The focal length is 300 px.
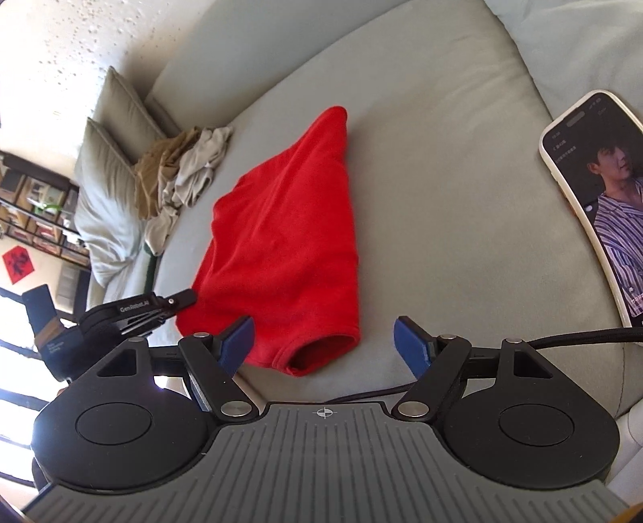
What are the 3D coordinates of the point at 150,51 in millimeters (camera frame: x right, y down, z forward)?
(-549, -627, 637)

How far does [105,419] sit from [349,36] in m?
0.581

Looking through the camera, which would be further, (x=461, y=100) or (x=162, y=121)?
(x=162, y=121)

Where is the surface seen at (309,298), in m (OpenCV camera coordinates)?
(-0.016, 0.033, 0.234)

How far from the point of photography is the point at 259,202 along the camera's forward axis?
0.355 metres

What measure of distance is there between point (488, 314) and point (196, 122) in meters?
0.863

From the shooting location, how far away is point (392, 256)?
23.4 centimetres

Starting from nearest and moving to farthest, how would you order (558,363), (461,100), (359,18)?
1. (558,363)
2. (461,100)
3. (359,18)

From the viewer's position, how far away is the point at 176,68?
61.8 centimetres

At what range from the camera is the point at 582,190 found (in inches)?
5.32

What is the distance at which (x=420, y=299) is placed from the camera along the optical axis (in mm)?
204

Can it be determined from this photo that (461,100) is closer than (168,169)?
Yes

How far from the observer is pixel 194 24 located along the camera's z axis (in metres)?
0.573

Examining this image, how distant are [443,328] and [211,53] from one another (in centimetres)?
74.4

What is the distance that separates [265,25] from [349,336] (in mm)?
614

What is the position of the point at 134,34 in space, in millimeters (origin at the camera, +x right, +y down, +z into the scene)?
(-584, -662, 565)

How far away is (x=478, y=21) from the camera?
10.00 inches

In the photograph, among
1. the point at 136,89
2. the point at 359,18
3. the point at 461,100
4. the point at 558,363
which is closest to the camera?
the point at 558,363

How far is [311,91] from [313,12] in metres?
0.196

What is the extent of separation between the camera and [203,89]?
2.123 feet

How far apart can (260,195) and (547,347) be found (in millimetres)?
338

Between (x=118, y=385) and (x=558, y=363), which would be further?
(x=558, y=363)

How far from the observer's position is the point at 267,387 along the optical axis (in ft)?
0.879
